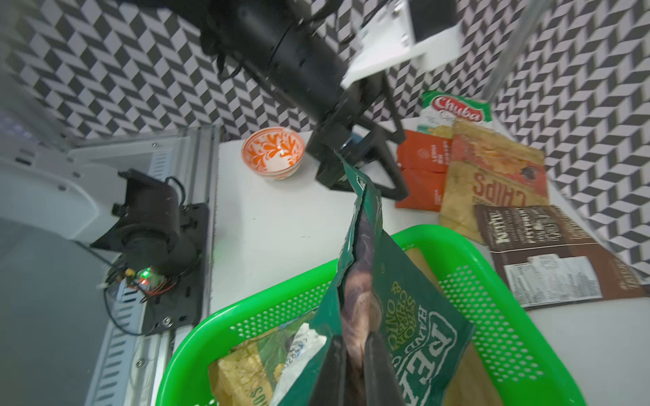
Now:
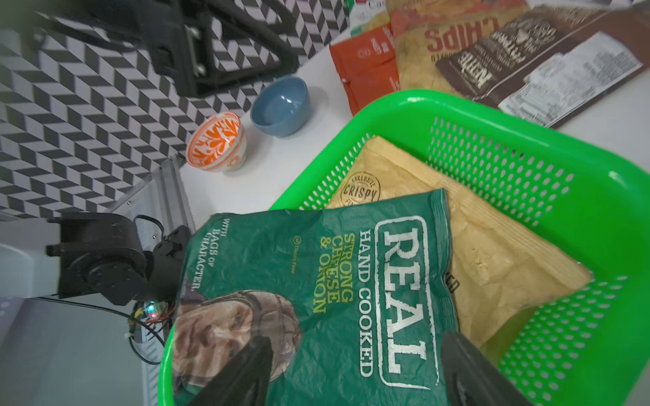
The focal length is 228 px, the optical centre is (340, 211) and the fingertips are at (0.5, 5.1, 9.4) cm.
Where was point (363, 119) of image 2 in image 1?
[415, 232]
